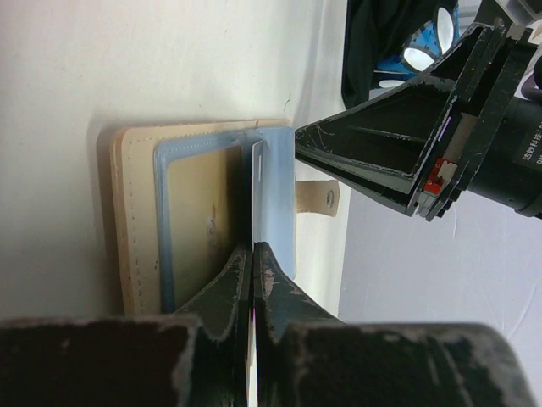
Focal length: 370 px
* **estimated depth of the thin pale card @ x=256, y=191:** 16.0 centimeters
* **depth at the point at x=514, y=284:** 53.2 centimeters
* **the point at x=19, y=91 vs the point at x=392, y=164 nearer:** the point at x=19, y=91
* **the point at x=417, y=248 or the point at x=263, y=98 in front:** the point at x=263, y=98
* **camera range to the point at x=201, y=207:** 12.8 centimeters
